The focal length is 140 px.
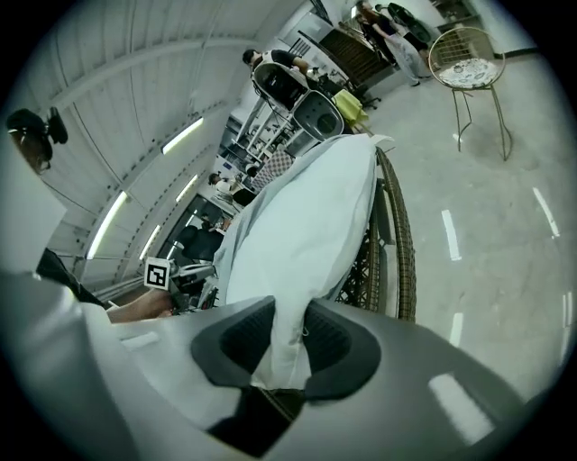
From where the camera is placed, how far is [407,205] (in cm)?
75.2

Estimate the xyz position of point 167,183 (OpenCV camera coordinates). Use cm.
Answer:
(-352.9, -142.4, 307.5)

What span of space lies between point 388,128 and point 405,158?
0.787 meters

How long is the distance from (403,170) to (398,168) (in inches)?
2.33

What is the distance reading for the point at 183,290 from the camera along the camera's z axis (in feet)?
0.990

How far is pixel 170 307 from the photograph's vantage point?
0.922 ft

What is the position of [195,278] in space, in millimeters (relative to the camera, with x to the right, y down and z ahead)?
(-255, 129, 320)

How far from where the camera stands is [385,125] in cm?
132.2

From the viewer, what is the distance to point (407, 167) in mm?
854

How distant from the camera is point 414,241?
62.8 centimetres

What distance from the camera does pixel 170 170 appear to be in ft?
9.417

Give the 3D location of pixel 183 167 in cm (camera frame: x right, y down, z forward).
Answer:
(-327.6, -203.6, 340.7)

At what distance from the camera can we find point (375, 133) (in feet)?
4.687

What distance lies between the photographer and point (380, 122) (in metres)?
1.459
